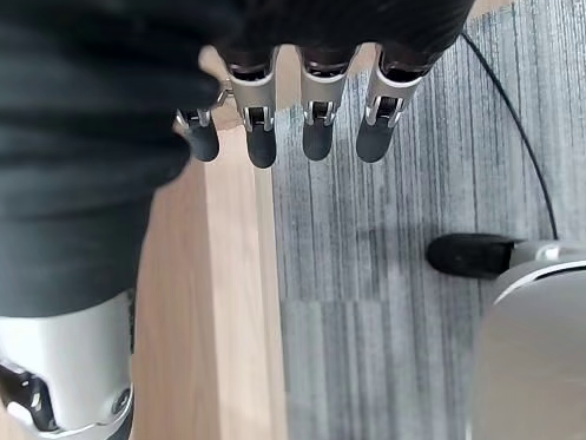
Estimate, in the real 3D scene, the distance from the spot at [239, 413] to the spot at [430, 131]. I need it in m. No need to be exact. 0.59 m
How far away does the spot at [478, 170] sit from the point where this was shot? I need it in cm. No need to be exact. 60 cm
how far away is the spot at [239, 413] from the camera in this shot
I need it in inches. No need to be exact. 26 in
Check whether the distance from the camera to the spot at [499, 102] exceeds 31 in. No
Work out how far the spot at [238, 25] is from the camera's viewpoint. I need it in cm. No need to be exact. 7 cm
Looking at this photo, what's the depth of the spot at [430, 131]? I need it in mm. 622 mm
